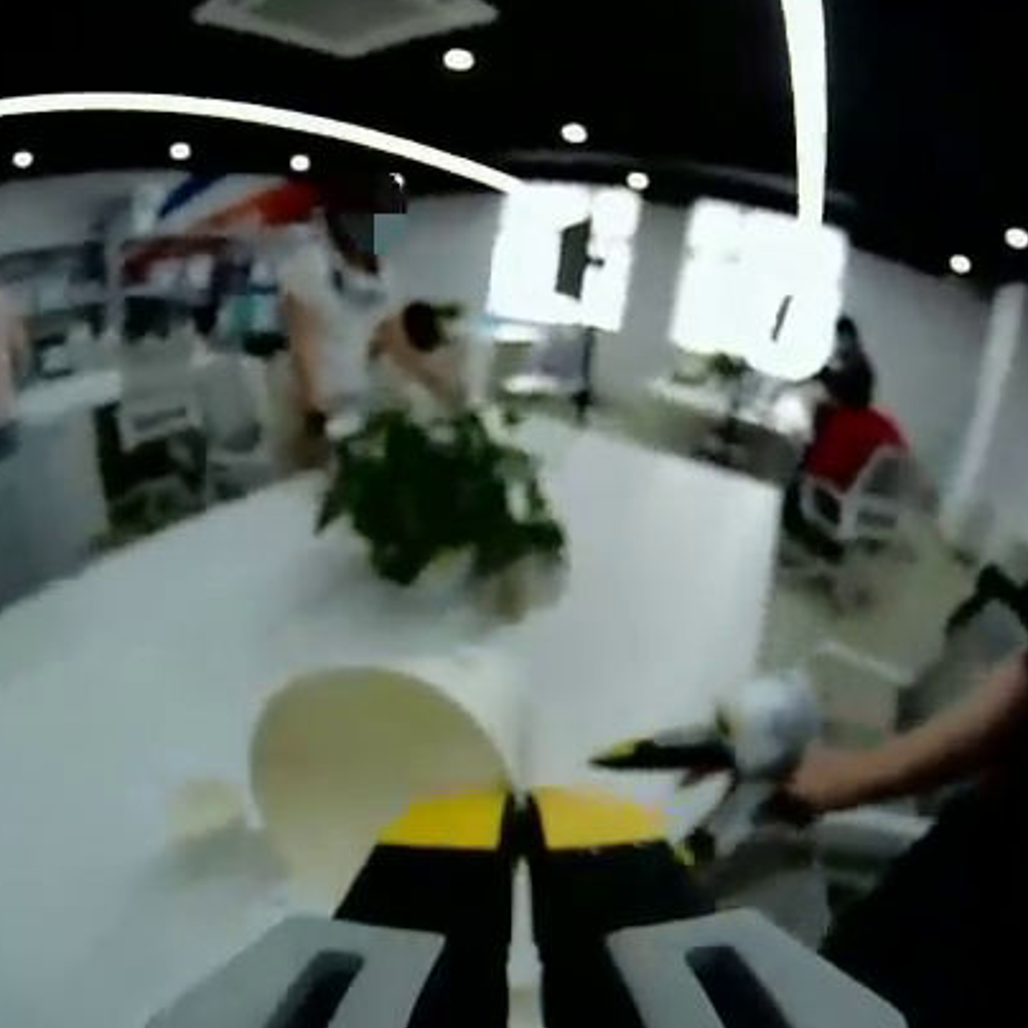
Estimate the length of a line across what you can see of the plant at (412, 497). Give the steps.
True span ≈ 36.9 cm
Opposite edges: (324, 497), (545, 497)
Span in the image = 545 − 324 = 221 px
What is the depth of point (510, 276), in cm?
547.5
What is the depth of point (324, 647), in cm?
81.2
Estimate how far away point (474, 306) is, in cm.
578.8
